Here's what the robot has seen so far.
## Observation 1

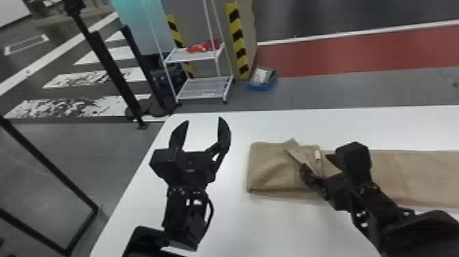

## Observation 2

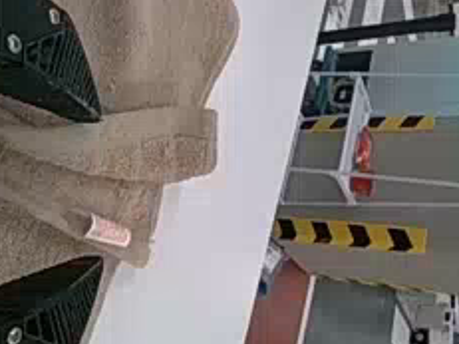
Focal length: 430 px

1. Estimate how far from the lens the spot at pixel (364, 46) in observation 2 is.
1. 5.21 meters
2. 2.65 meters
2. 2.65 meters
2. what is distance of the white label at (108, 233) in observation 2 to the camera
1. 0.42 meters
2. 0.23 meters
2. 0.23 meters
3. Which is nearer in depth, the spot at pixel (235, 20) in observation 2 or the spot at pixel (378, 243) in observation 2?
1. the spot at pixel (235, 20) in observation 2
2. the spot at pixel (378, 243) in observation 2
1. the spot at pixel (235, 20) in observation 2
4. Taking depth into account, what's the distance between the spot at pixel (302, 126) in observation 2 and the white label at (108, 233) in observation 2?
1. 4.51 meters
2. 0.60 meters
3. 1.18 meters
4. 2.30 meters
4. 2.30 meters
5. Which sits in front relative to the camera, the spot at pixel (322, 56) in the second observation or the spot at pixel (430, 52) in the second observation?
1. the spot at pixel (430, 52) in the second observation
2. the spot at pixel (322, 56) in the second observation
1. the spot at pixel (430, 52) in the second observation
